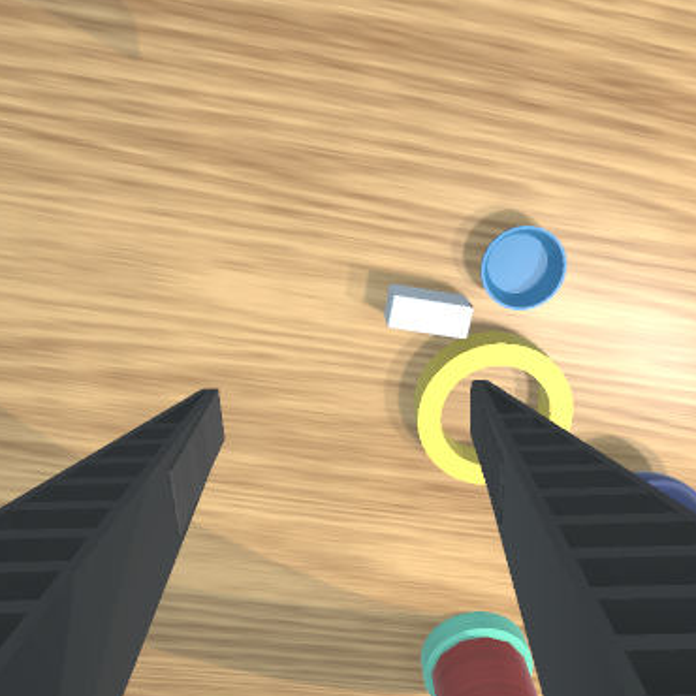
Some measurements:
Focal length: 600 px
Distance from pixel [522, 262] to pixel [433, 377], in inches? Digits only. 4
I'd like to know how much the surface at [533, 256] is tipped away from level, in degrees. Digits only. 0
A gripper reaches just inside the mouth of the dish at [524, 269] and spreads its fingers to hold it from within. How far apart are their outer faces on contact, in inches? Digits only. 2
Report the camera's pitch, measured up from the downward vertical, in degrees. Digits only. 21
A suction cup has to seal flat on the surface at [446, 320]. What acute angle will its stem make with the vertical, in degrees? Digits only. 0
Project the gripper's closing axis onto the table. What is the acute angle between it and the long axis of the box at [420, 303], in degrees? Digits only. 12
